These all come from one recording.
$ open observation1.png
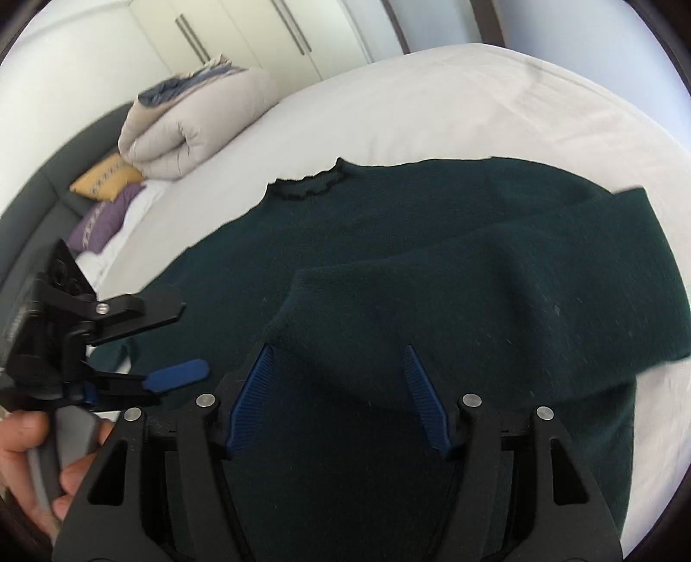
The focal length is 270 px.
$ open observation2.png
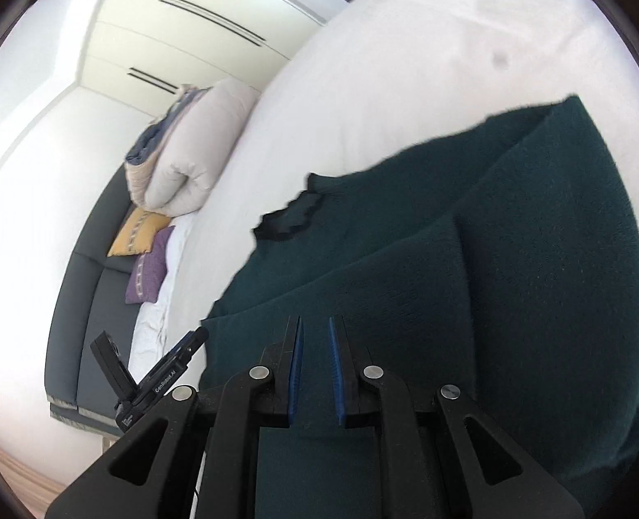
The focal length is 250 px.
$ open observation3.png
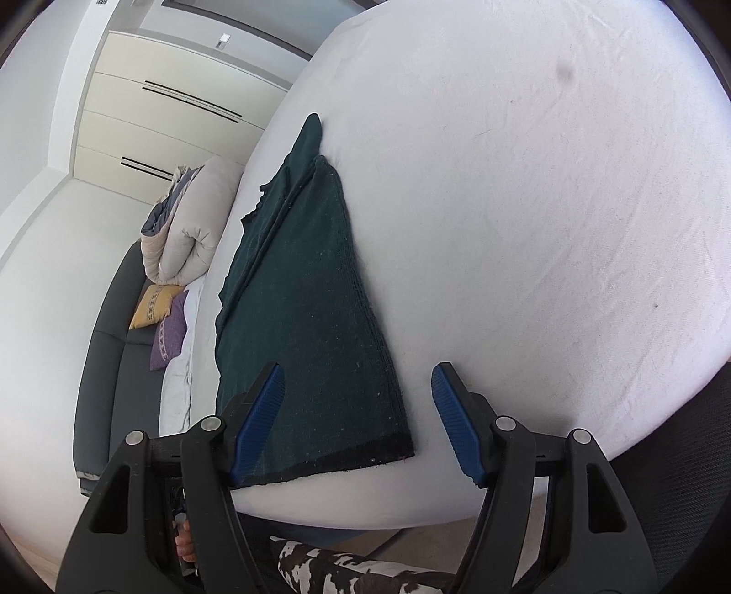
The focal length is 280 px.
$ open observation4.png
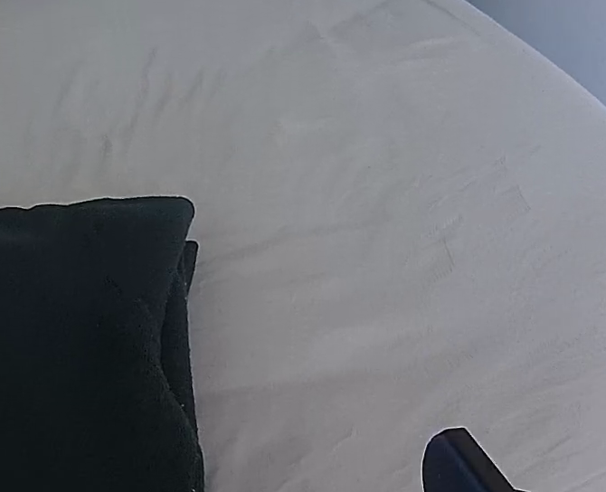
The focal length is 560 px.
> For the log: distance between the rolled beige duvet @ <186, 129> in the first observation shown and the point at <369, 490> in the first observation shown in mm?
Approximately 1216 mm
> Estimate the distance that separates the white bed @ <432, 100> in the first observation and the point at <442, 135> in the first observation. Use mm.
Approximately 190 mm
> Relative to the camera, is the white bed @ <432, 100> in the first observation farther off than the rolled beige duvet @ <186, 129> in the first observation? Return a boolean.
False
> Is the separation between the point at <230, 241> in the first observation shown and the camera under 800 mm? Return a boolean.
True
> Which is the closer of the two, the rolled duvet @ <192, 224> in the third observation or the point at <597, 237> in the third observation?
The point at <597, 237> in the third observation
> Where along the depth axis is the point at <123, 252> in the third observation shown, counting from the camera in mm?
Approximately 2033 mm
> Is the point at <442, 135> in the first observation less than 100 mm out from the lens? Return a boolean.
False
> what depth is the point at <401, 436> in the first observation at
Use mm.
Approximately 130 mm
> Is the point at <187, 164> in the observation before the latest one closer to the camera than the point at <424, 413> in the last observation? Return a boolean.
False
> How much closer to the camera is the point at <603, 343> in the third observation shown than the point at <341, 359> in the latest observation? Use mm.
170 mm
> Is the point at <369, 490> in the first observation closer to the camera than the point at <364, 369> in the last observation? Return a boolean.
True
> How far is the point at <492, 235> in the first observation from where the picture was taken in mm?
Approximately 164 mm
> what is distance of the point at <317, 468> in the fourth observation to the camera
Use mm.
Approximately 200 mm
